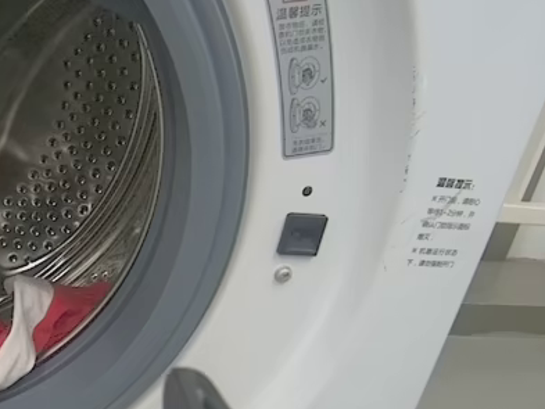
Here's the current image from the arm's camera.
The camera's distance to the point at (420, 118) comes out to 35.9 centimetres.
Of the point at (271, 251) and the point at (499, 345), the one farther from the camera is the point at (499, 345).
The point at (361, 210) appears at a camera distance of 38.2 centimetres.
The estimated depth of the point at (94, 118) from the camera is 67.2 centimetres.
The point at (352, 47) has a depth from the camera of 35.1 centimetres.
